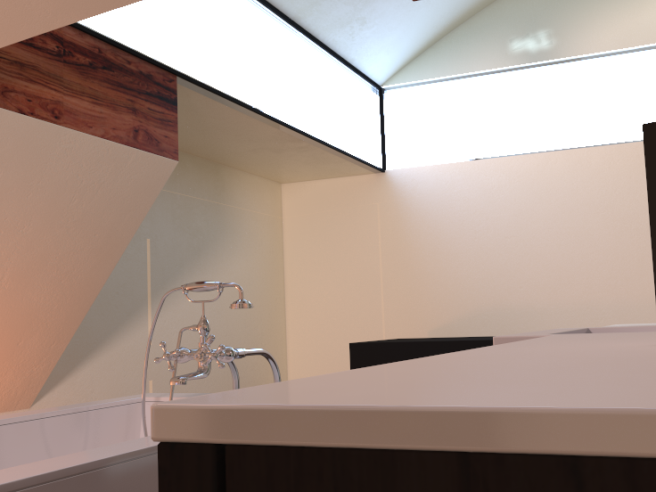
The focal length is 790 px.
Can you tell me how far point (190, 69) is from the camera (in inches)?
136

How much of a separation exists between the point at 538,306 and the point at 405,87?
1767mm

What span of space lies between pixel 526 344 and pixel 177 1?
308 centimetres

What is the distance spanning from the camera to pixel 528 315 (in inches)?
195

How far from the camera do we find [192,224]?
15.4 ft

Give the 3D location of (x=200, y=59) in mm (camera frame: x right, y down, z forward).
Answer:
(-565, -825, 3531)

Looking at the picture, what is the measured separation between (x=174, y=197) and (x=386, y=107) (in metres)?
1.79

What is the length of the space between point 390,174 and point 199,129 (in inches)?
66.7

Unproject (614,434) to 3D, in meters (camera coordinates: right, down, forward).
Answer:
(0.07, 0.05, 0.19)

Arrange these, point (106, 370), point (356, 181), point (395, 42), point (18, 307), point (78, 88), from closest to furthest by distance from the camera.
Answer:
point (78, 88), point (18, 307), point (106, 370), point (395, 42), point (356, 181)

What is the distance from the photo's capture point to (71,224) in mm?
2943

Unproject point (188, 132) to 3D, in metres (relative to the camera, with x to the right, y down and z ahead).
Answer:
(-0.74, -0.60, 4.21)

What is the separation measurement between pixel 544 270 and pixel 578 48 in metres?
1.43

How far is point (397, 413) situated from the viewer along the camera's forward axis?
21 cm

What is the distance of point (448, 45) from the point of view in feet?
17.7

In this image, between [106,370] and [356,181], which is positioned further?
[356,181]

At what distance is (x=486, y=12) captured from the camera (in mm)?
5318

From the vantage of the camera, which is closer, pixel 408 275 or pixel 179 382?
pixel 179 382

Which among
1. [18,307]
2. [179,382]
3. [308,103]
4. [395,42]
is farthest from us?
[395,42]

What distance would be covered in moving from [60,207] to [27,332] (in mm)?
594

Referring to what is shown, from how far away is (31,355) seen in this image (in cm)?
322

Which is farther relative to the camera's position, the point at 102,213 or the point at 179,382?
the point at 102,213

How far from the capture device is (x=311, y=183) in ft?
18.7
